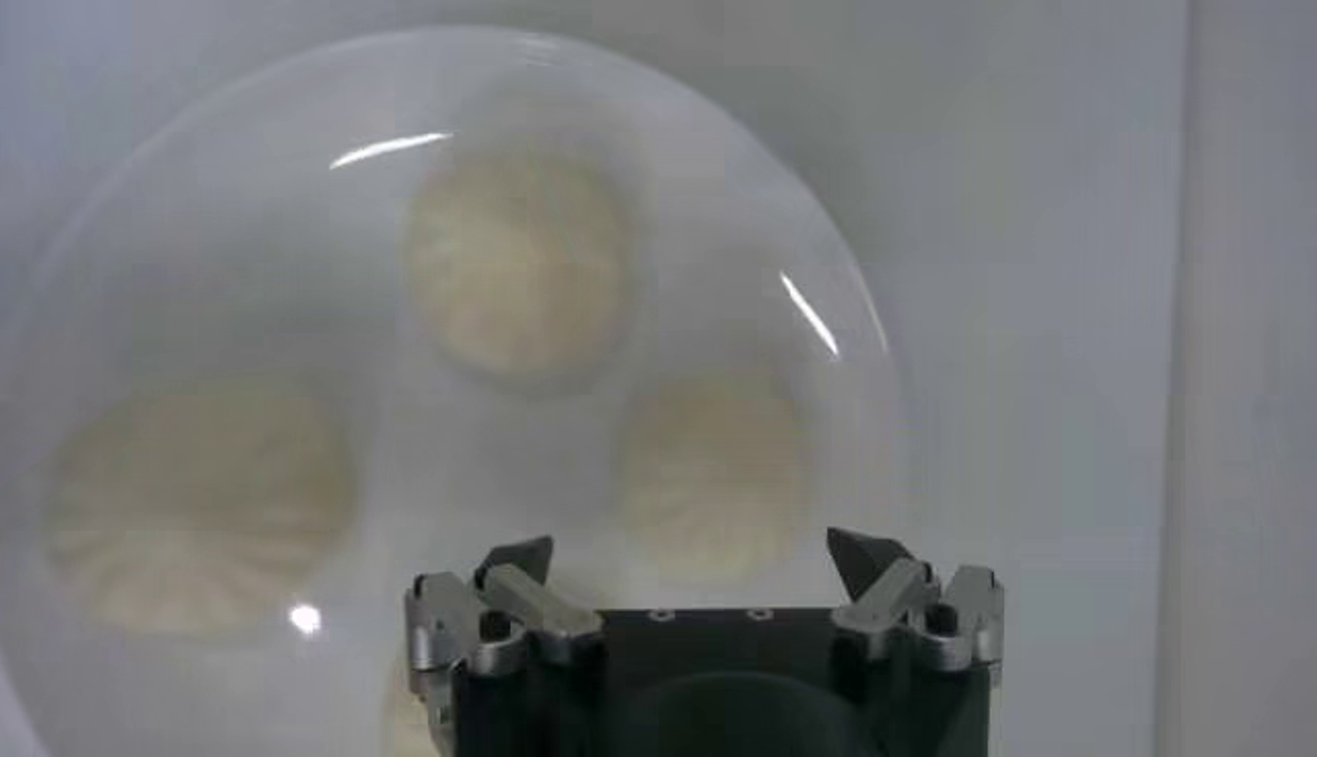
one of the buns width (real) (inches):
3
